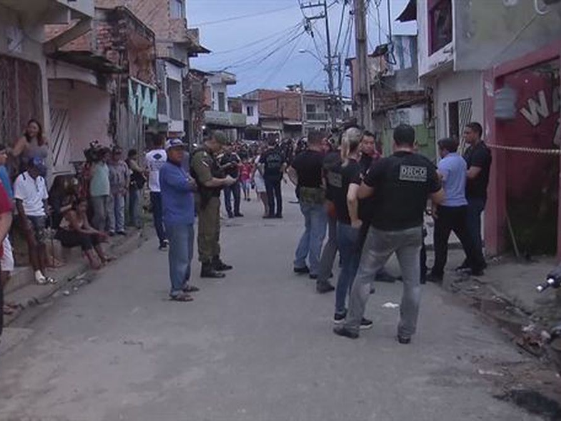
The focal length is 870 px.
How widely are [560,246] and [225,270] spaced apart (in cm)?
428

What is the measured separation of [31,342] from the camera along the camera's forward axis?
7572mm

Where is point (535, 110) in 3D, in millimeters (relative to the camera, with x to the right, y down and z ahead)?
(3249, -1278, 11147)

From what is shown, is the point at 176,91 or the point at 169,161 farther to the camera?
the point at 176,91

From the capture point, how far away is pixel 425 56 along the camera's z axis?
79.4 ft

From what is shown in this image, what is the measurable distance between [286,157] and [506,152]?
1136 cm

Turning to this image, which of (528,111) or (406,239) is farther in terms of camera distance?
(528,111)

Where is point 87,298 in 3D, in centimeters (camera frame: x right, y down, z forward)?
(-218, 99, 970)

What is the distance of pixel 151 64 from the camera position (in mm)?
27367

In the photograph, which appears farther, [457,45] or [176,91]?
[176,91]

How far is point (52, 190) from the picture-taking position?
461 inches

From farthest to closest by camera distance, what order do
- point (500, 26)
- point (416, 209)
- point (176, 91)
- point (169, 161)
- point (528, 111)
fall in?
point (176, 91), point (500, 26), point (528, 111), point (169, 161), point (416, 209)

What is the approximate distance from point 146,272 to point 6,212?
16.4 ft

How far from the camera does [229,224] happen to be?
707 inches

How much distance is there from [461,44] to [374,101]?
17.1m

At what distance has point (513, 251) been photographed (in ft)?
37.5

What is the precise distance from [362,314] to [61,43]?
9.30 meters

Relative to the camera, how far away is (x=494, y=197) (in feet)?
37.6

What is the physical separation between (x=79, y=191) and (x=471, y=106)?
12118mm

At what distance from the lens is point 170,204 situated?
9237 mm

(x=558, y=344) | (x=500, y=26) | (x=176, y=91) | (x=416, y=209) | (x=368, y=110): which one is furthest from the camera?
(x=176, y=91)

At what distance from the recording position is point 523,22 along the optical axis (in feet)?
58.9

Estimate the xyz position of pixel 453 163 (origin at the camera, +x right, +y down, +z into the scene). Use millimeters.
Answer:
(1995, -541, 10034)
